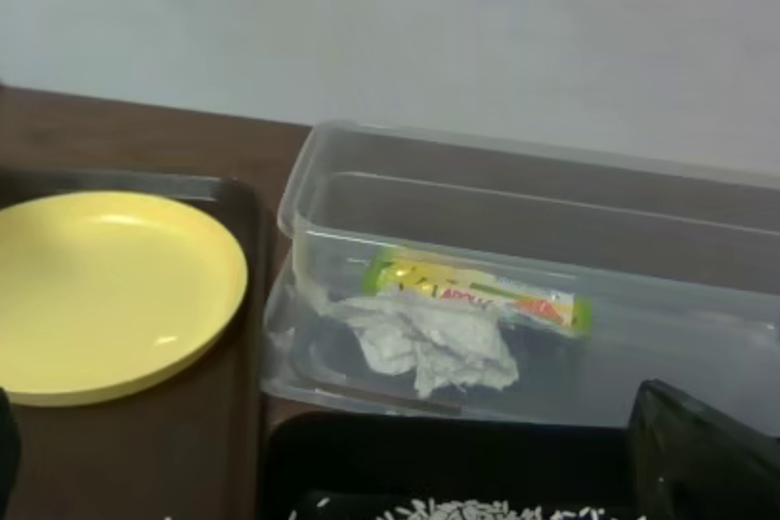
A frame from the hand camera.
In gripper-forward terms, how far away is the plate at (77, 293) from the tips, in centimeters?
I'd say 24.3 cm.
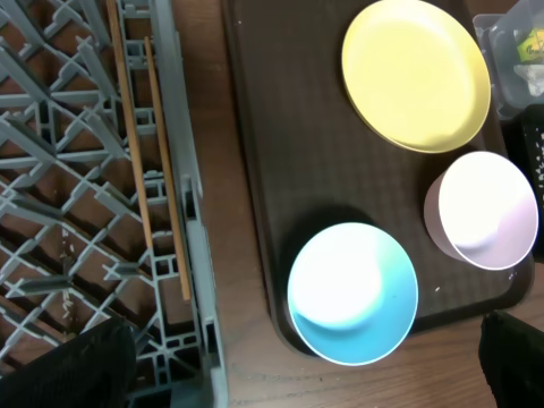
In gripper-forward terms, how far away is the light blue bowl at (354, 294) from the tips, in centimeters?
I'd say 21.4 cm.
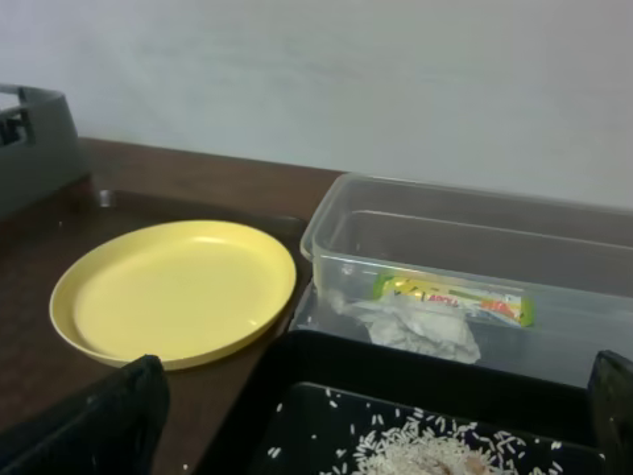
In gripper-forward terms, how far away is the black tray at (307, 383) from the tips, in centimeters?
I'd say 15.4 cm.
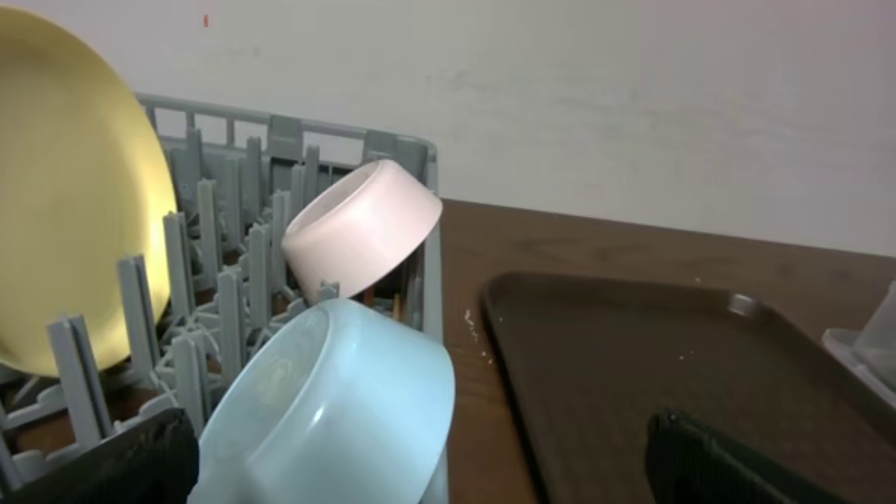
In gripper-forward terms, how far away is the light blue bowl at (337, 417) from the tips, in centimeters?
I'd say 4.5 cm.
